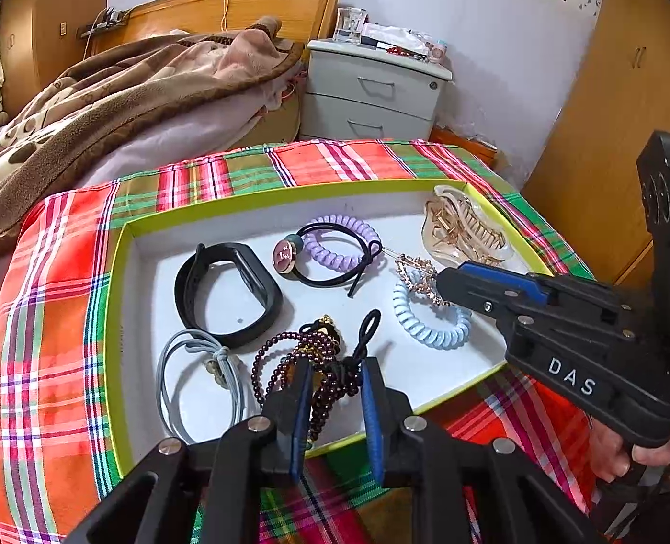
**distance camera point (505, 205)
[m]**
About 0.297 m.

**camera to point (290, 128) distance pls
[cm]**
79.6 cm.

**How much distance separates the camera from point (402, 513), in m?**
Its depth is about 0.099 m.

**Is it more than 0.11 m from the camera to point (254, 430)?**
Nope

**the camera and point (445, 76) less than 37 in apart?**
Yep

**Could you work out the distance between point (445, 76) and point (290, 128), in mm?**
approx 472 mm

